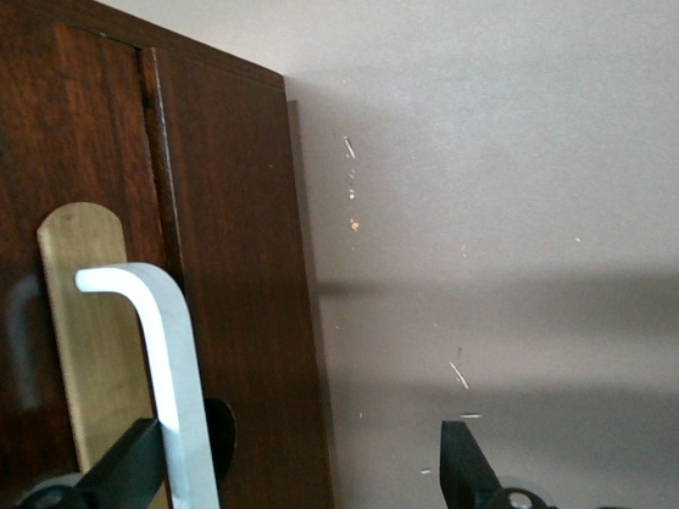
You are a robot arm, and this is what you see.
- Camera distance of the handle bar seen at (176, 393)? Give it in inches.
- around 5.5 inches
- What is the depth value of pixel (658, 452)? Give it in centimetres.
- around 22.9 centimetres
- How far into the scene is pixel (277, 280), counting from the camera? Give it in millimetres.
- around 252 millimetres
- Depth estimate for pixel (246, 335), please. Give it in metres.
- around 0.224 metres
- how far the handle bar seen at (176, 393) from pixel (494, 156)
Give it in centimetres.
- around 18.7 centimetres
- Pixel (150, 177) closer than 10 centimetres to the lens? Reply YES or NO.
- NO
